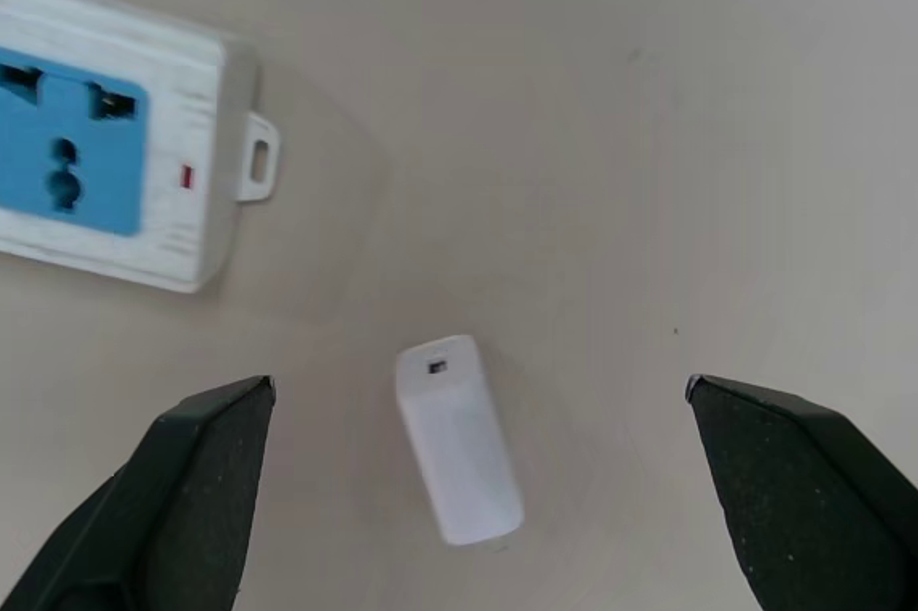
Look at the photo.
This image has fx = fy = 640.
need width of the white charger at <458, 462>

It's about 1.0 in across.

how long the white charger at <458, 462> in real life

Maybe 2.3 in.

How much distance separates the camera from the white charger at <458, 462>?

Roughly 6.6 in from the viewpoint.

